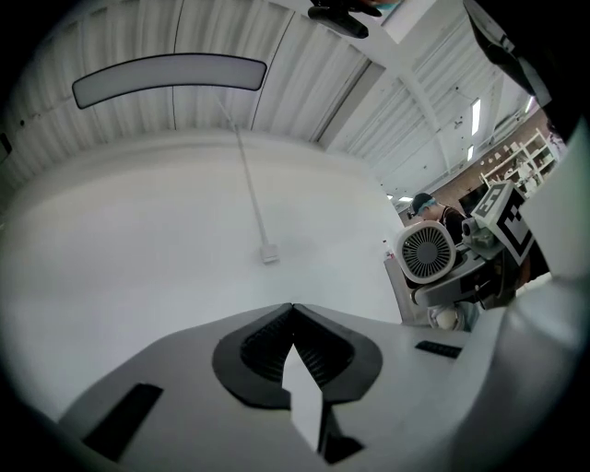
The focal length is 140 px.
- Compute the depth of pixel <407, 183> in camera coordinates. Report lengths in meters.
= 3.094
- So which is further, pixel <336, 213> or pixel <167, 199>?
= pixel <336, 213>
- Give me the range from the camera to pixel <209, 299>. Report lengths in meters.
= 0.503
- Of pixel <372, 212> and pixel <332, 256>, which is a longer way from the camera?
= pixel <372, 212>
- Quick one: depth of pixel <273, 151>, in meters?
= 1.072
